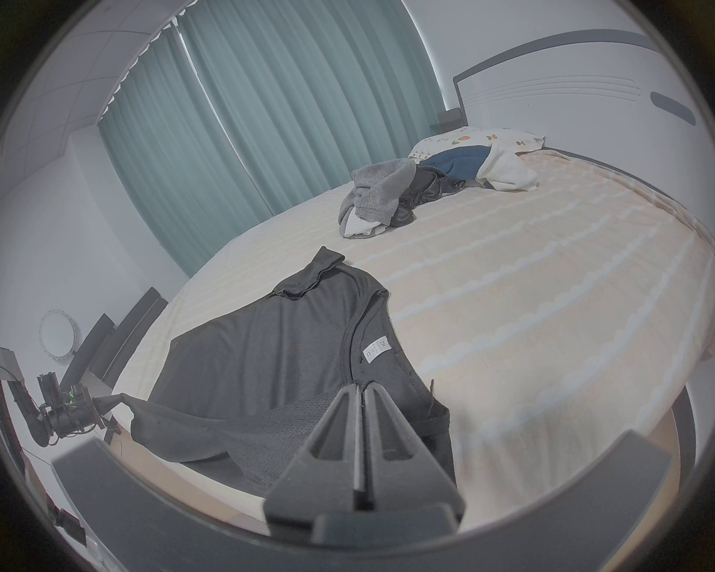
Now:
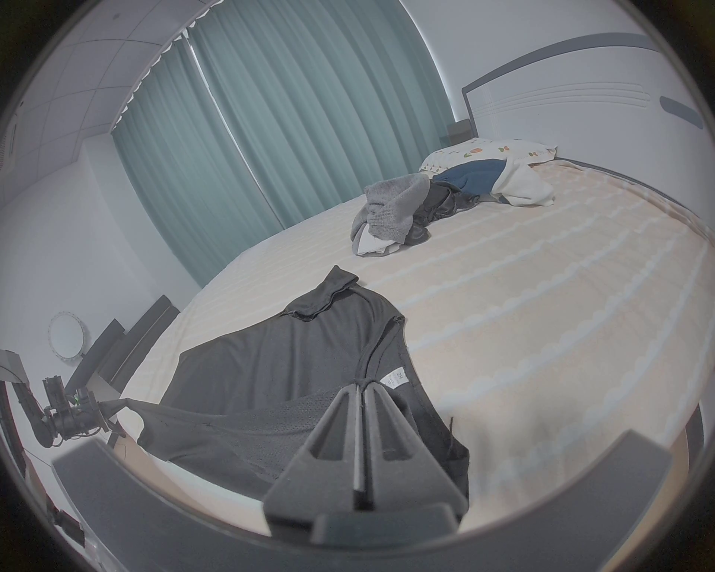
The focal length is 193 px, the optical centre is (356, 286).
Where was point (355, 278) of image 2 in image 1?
[342, 257]
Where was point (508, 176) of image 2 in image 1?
[493, 162]
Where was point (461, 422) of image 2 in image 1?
[441, 384]
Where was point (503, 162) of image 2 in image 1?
[488, 148]
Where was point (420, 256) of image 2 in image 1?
[405, 236]
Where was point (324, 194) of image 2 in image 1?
[313, 182]
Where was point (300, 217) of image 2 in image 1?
[289, 204]
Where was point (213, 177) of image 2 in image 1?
[201, 165]
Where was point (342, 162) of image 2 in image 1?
[331, 148]
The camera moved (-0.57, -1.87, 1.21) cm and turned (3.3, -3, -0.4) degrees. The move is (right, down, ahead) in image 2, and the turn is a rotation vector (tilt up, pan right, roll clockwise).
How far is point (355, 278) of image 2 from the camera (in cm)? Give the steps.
In image 1: (342, 257)
Lens distortion: small
With the camera's turn undone = (342, 257) rotated by (-3.3, 3, 0.4) degrees = (352, 268)
Parallax in y = 268 - 278 = -10 px
Pixels from centre = 268 - 286 = -18 px
Depth = (focal length * move down - pixels from centre * move ahead) / parallax = (193 * (-1.87) - (-18) * 1.21) / (-10) = (-360.91 - (-21.78)) / (-10) = -339.13 / (-10) = 33.9 cm
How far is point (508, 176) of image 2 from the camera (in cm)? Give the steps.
In image 1: (493, 162)
Lens distortion: too large to triangulate
Depth: about 32.7 cm
